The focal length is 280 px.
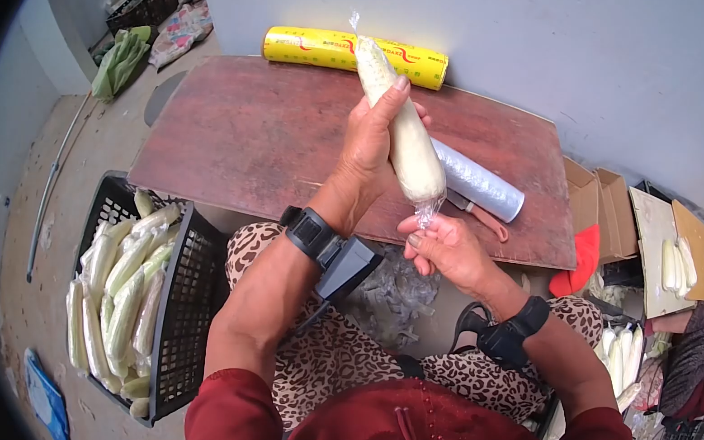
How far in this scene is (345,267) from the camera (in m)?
0.25

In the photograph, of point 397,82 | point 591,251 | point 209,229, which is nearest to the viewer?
point 397,82

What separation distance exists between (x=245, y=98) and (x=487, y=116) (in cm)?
54.2

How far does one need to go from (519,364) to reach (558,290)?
0.42m

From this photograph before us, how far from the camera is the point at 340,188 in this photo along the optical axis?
0.26 meters

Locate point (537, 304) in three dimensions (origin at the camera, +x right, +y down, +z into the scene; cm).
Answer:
(20.5, 9.9, 25.2)

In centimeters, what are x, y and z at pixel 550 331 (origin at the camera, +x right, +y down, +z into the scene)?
(22.2, 13.3, 24.0)

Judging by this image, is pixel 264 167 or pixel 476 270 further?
pixel 264 167

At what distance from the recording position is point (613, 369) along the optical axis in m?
0.37

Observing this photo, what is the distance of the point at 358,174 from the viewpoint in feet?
0.85

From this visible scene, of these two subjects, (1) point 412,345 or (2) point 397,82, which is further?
(1) point 412,345

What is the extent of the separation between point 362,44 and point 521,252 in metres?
0.43

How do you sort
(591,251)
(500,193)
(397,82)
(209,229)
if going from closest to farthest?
(397,82) < (500,193) < (591,251) < (209,229)

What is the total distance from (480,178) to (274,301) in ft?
1.19

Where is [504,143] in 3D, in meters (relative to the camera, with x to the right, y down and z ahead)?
(0.324, -0.166, 0.516)

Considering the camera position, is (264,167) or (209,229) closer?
(264,167)

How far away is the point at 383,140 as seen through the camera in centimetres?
25.4

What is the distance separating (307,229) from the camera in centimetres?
25.6

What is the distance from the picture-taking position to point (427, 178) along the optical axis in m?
0.28

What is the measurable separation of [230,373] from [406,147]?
0.27 meters

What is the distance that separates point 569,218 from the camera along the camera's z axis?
0.47 metres

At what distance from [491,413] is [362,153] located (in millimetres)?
324

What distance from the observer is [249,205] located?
0.46 m
